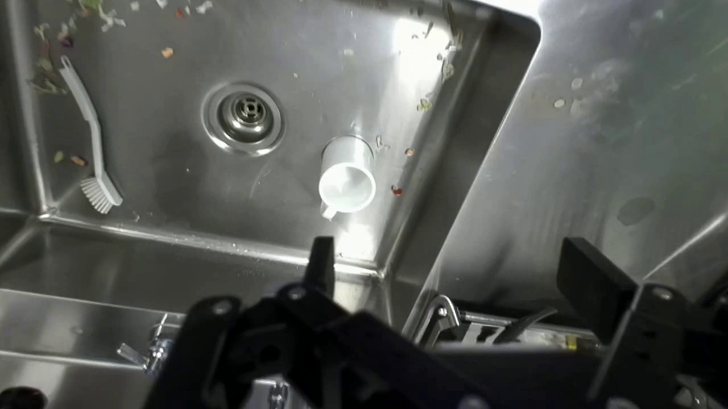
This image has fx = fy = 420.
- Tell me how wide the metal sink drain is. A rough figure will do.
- 12 cm
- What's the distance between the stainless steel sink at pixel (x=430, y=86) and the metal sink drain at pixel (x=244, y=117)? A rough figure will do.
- 29 cm
